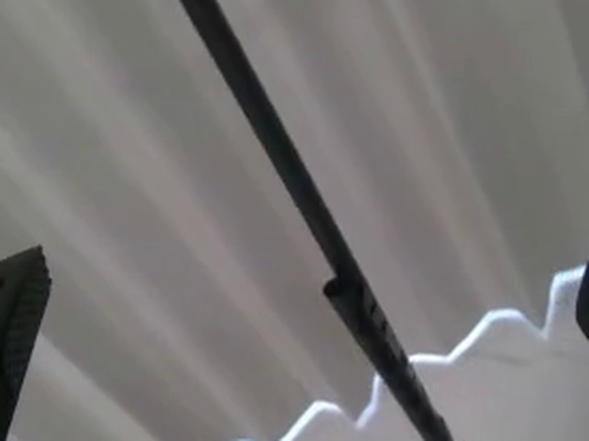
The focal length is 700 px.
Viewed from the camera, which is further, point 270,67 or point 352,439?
point 352,439

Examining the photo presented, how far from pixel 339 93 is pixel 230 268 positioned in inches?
14.16

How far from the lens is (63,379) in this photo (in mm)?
1268

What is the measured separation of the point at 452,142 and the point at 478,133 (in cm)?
4.8

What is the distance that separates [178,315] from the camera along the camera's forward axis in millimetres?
1280

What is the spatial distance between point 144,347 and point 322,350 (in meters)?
0.354

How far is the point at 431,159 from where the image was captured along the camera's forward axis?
1.256 meters

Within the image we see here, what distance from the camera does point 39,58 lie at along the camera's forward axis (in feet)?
3.361

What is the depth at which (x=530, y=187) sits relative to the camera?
1.327 m

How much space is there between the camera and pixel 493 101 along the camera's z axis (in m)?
1.226

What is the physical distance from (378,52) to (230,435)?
33.23 inches

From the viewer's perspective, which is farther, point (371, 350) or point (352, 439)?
point (352, 439)

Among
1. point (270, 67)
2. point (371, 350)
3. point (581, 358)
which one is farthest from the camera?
point (581, 358)

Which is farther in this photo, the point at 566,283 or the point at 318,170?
the point at 566,283

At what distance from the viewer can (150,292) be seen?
1242 millimetres

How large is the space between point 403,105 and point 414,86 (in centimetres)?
3.5

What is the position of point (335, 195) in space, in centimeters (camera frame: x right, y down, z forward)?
(7.0, -4.1, 125.0)

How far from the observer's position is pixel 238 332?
52.67 inches

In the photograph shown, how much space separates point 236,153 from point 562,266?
0.718m

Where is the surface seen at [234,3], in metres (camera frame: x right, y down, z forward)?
(-0.090, -0.318, 1.058)

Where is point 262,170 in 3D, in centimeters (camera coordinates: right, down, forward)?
(-5.6, -8.3, 119.7)

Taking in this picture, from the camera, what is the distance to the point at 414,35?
1.141 meters

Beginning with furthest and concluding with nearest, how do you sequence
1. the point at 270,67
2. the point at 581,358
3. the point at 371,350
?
the point at 581,358, the point at 270,67, the point at 371,350
